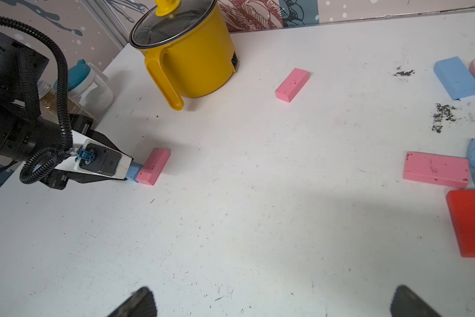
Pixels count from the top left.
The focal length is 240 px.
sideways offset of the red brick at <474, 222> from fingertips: right by 19.4 cm
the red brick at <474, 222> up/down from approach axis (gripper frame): down by 6.4 cm
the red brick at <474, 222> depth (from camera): 23.2 cm
